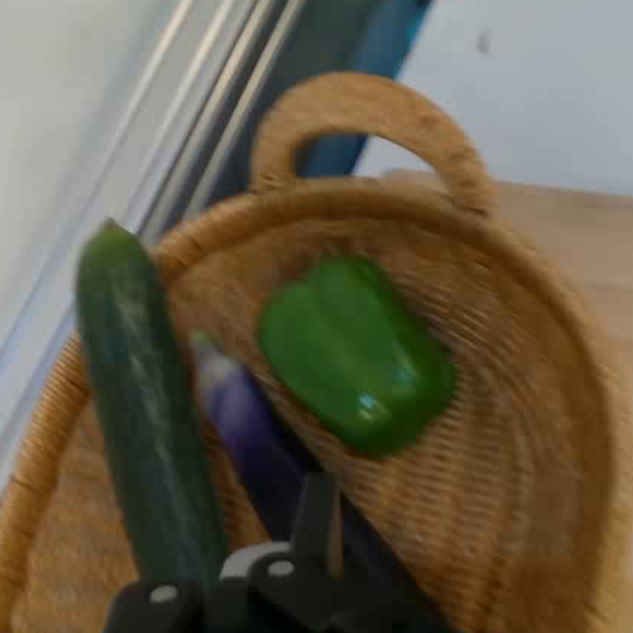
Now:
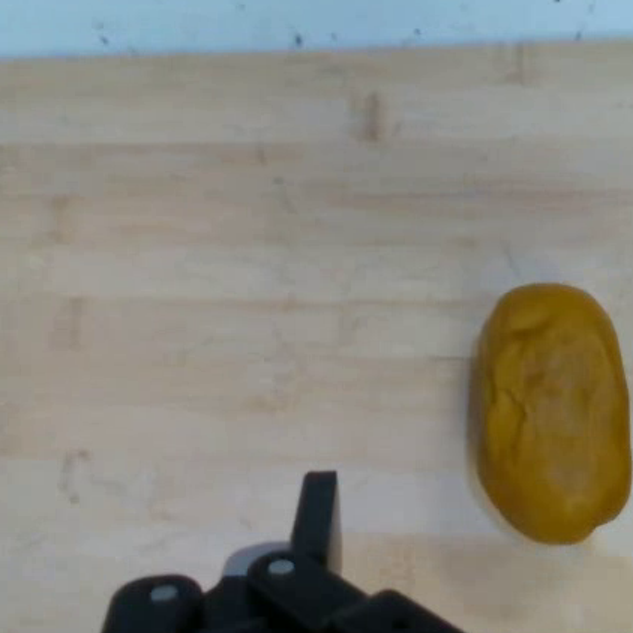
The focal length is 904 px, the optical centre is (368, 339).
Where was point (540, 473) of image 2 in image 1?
out of view
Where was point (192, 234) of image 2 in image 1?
out of view
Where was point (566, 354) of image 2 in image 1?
out of view
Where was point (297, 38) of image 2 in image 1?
out of view
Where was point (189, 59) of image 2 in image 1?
out of view
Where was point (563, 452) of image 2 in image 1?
out of view
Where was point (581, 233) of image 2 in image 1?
out of view
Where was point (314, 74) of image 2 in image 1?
out of view
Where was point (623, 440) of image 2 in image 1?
out of view
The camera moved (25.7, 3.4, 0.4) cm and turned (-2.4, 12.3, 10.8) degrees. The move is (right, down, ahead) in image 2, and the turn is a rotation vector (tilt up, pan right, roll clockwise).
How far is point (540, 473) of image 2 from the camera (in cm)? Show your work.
Match in image 1: out of view, so can't triangulate
Depth ≈ 30.9 cm
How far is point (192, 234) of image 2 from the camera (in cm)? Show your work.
Match in image 1: out of view, so can't triangulate
Depth ≈ 41.0 cm
